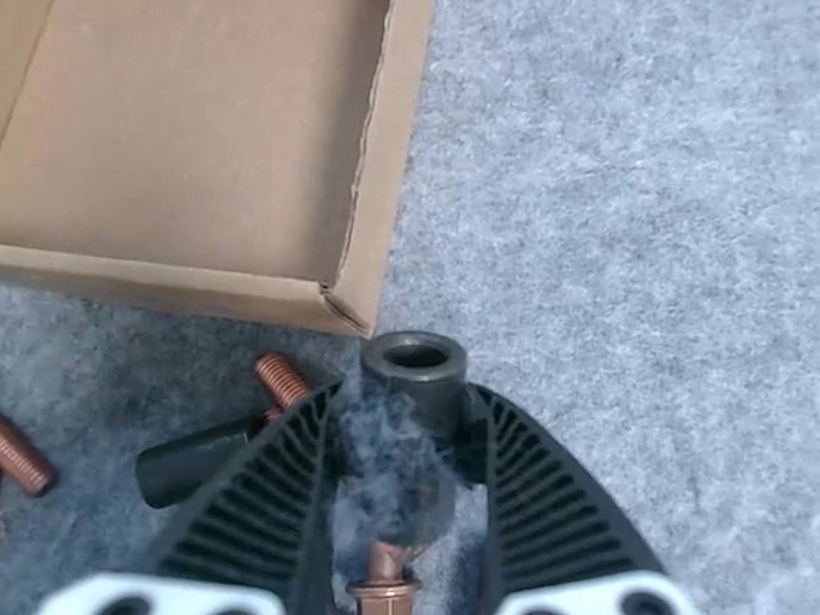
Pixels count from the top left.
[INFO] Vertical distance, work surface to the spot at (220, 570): 0.112 m
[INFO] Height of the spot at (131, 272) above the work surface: 0.051 m
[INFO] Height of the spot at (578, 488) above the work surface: 0.095 m
